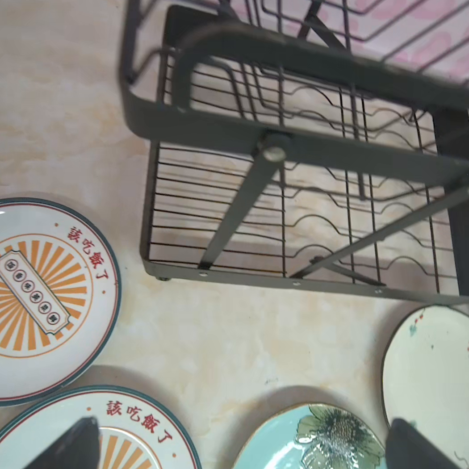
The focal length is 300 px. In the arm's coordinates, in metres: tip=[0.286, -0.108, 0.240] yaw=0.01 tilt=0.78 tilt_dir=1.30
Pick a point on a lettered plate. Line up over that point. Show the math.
Lettered plate: pixel (7, 297)
Where the gripper would land: (181, 379)
Offset right in the picture ~ -0.166 m
Offset up in the picture ~ 0.073 m
Picture right, in the arm's axes = (cos(yaw), sin(yaw)) = (cos(0.01), sin(0.01)) = (1.000, 0.010)
Picture up, in the arm's axes = (-sin(yaw), cos(yaw)) = (-0.010, 1.000)
Move = offset right * picture right + offset up * picture up = -0.166 * (1.000, 0.010) + 0.073 * (-0.010, 1.000) = (-0.167, 0.071) m
Target = tip + move = (0.286, -0.108) + (-0.167, 0.071) = (0.119, -0.037) m
Length of the move = sqrt((-0.167)**2 + 0.071**2) = 0.181 m
Lined up to begin with (within 0.02 m)? 0.181 >= 0.02, so no
